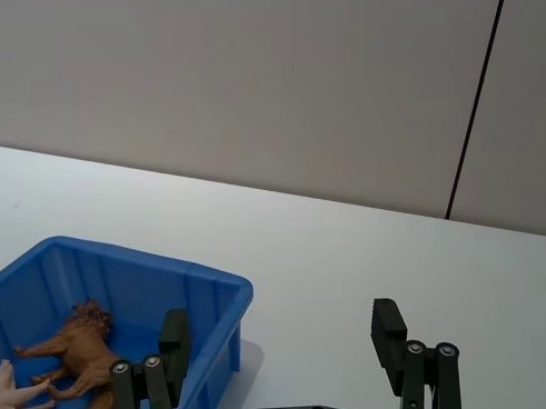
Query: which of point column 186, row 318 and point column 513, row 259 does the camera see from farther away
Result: It would be point column 513, row 259.
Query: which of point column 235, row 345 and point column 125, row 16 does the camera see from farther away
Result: It would be point column 125, row 16.
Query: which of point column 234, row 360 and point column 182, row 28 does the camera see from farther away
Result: It would be point column 182, row 28.
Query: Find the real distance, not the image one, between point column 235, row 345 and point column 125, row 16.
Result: I get 41.6 cm.
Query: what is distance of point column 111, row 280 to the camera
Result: That's 34.5 cm.
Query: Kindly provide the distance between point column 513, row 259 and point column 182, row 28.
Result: Around 44.8 cm, point to point.
